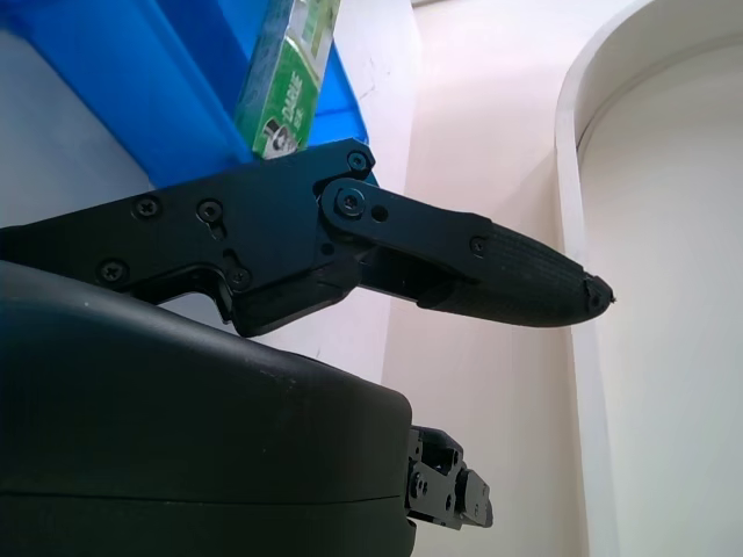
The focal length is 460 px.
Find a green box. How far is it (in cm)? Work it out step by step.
Pixel: (285, 81)
Endpoints: (251, 66), (321, 84)
Size in the image = √((321 − 251)² + (84 − 66)²) = 72 px
Actual size ≈ 4.1 cm
Distance = focal length × actual size ÷ size in the image = 460 × 4.1 ÷ 72 = 26.2 cm
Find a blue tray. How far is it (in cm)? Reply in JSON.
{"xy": [141, 94], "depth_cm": 20.5}
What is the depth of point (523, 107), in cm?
98.1
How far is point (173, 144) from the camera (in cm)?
22.7
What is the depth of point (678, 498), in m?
0.635
